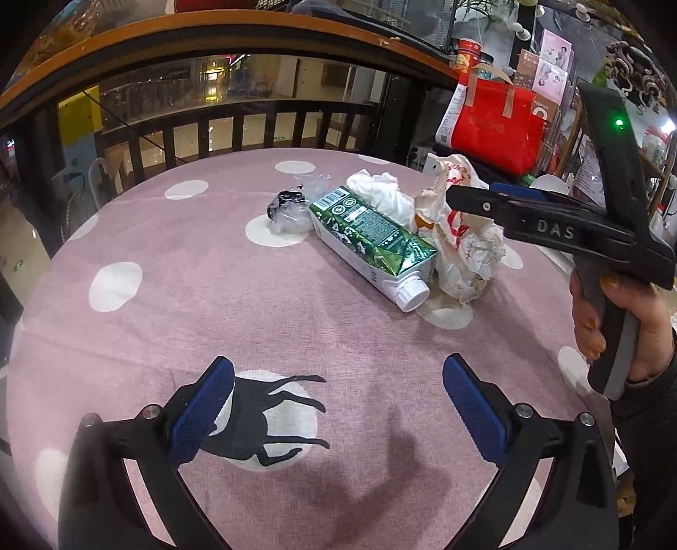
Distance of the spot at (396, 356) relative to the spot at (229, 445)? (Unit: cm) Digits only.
13.0
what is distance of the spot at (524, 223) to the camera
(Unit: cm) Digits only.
10.8
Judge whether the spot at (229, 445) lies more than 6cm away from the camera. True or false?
true
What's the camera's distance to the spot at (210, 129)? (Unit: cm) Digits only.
76.5
